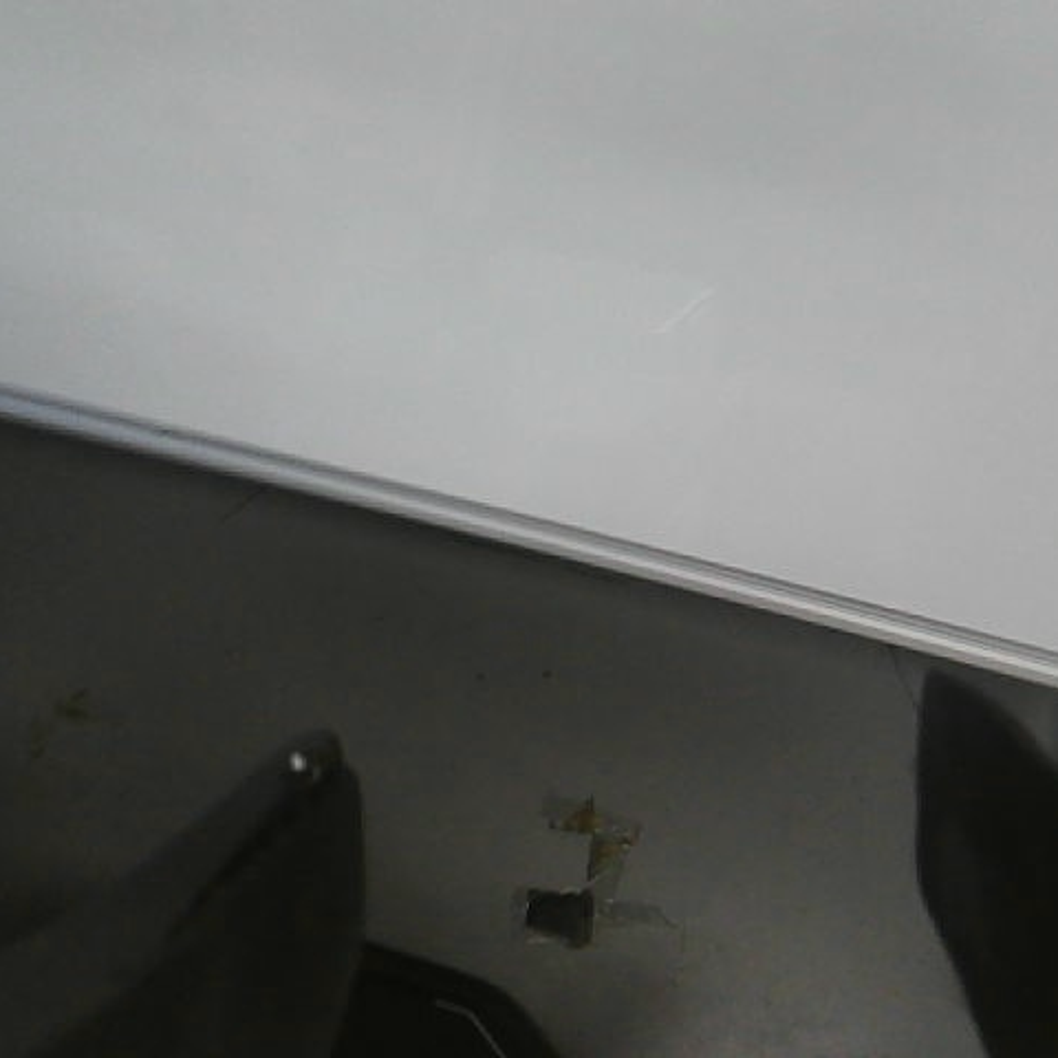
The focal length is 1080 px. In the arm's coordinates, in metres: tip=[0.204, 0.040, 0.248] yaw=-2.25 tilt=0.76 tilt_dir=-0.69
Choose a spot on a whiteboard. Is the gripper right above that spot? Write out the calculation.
Whiteboard: at (907, 320)
Going straight down, the gripper lands at: (642, 945)
Offset right in the image ≈ 0.089 m
Offset up in the image ≈ 0.176 m
Image right, in the arm's axes = (cos(yaw), sin(yaw)) = (cos(-2.25), sin(-2.25)) = (-0.628, -0.778)
Image up, in the arm's axes = (-sin(yaw), cos(yaw)) = (0.778, -0.628)
Move = offset right · image right + offset up · image up = 0.089 · (-0.628, -0.778) + 0.176 · (0.778, -0.628) = (0.081, -0.180) m
Target = tip + move = (0.204, 0.040) + (0.081, -0.180) = (0.285, -0.140) m
Distance to move = √(0.081² + (-0.180)²) = 0.197 m
Lined up (within 0.02 m)? 0.197 ≥ 0.02, so no
